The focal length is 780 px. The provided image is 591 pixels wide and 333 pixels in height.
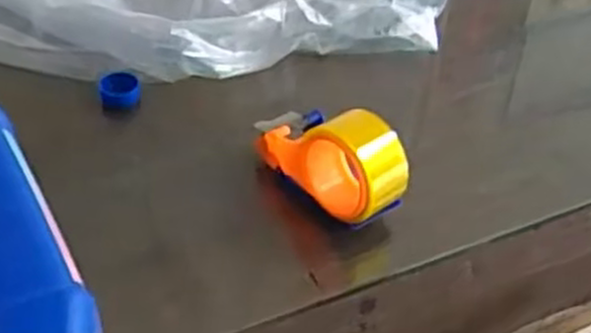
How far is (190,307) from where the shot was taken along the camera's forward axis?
669 mm

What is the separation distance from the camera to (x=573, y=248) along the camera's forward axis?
780 mm

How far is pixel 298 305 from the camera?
662 mm

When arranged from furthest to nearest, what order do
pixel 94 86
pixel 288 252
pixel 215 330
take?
pixel 94 86
pixel 288 252
pixel 215 330

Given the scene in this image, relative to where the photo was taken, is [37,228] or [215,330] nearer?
[37,228]

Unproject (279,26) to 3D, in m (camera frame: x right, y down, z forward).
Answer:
(-0.018, -0.165, 0.923)

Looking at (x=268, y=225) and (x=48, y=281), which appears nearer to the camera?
(x=48, y=281)

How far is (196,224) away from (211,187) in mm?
49

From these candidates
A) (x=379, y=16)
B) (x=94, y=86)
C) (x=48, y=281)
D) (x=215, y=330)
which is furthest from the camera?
(x=379, y=16)

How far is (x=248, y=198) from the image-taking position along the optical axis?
77.2 centimetres

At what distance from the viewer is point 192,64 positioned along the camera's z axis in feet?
2.766

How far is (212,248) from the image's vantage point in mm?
729

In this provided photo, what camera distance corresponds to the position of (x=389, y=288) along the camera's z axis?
69.8 centimetres

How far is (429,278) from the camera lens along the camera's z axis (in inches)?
28.11

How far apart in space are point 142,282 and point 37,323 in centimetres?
28.6

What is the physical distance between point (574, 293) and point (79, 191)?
549mm

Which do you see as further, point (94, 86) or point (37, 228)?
point (94, 86)

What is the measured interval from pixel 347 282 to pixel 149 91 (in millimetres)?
315

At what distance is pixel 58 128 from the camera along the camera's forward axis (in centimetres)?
84.0

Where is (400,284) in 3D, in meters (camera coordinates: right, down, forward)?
(0.094, 0.106, 0.703)

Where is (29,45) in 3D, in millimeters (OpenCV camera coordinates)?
(-290, -131, 870)

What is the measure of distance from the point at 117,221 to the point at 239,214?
11.6cm

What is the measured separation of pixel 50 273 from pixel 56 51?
0.486m
